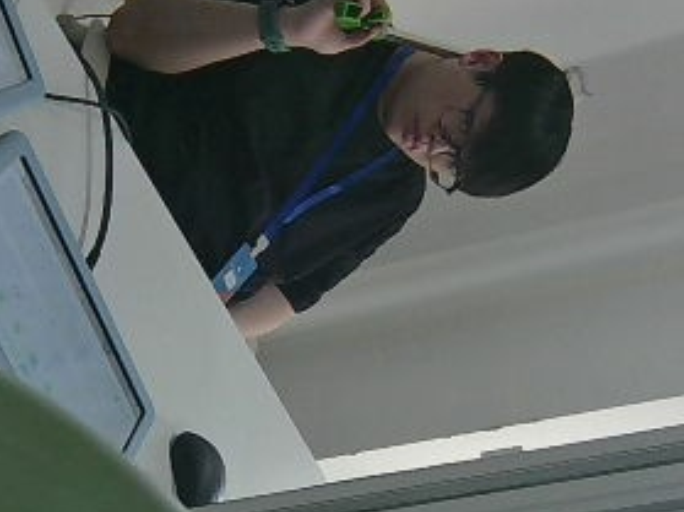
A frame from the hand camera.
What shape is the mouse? It is a rounded oval.
I'm wondering how far the dark mouse at (x=194, y=466) is from the person at (x=273, y=148). In meters, please. Approximately 0.61 m.
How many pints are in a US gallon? There are 8 pints in a US gallon.
So how far away from us is pixel (x=35, y=207) in this picture? In meters, please. Around 0.96 m.
Report the depth value at the spot at (x=660, y=493). In meters, please. Looks like 0.45 m.
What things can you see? I can see a person with glasses and a lanyard badge, a table, screens, a computer mouse, cables and a small green object in the person's hand.
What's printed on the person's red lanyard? The lanyard is blue, not red.
